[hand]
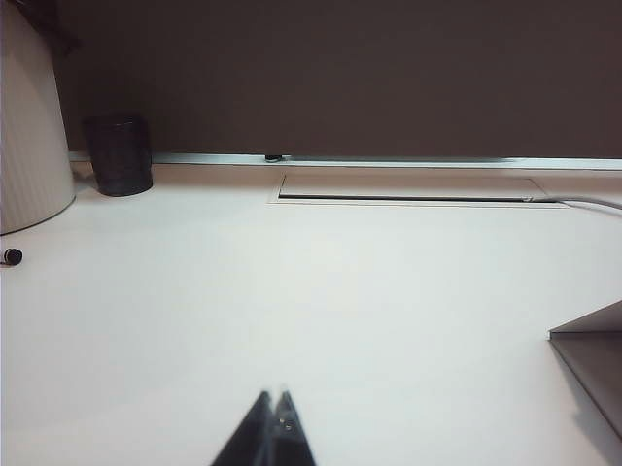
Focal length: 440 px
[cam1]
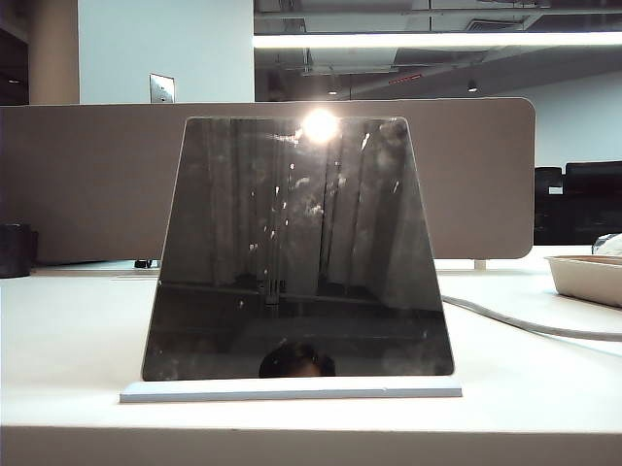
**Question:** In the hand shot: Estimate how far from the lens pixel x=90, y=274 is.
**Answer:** That's 428 mm.

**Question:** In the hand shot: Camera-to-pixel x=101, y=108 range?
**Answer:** Somewhere near 668 mm.

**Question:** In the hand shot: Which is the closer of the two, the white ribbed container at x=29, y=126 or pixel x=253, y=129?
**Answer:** The white ribbed container at x=29, y=126 sits closer.

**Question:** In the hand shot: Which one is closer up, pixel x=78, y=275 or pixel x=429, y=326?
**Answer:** It's pixel x=429, y=326.

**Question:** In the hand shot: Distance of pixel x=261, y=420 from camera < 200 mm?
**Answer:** Yep

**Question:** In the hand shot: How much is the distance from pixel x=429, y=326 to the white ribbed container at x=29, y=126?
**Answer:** Best guess: 467 mm.

